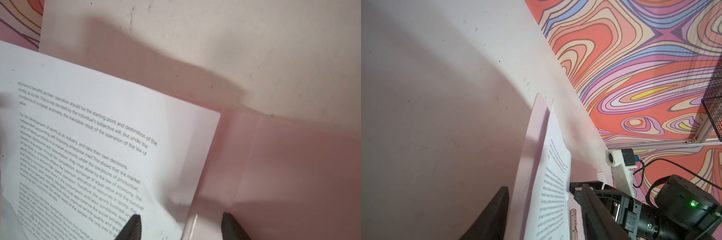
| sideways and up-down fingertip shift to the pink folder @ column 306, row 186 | 6 centimeters right / 3 centimeters up |
